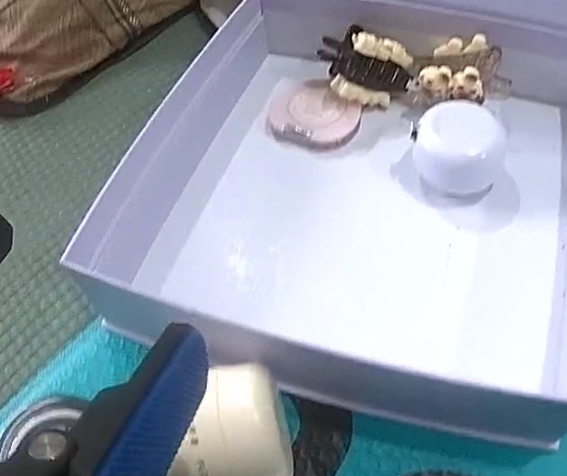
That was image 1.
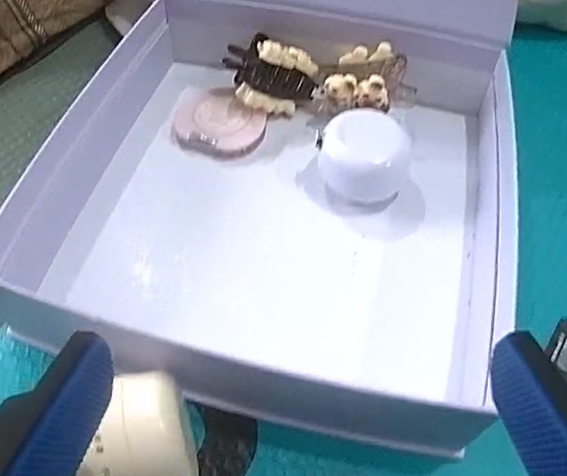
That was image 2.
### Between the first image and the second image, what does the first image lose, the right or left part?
Right.

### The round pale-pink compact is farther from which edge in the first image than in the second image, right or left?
Left.

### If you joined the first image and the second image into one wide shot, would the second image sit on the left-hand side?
No.

